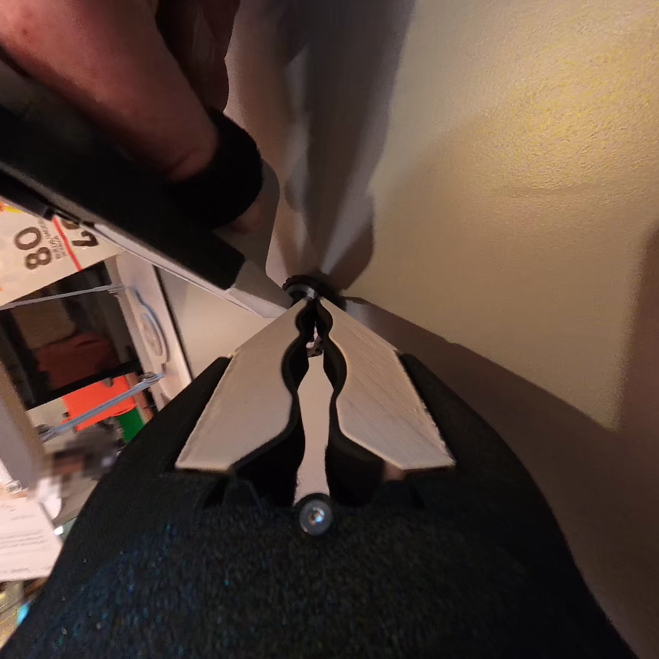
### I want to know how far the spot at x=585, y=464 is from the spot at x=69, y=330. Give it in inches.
About 58.2 in.

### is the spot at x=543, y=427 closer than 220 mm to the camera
Yes.

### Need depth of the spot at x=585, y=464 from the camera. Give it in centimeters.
About 10.0 cm.

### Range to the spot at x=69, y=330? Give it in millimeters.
About 1103 mm.

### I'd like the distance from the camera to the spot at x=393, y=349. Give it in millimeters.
About 99 mm.

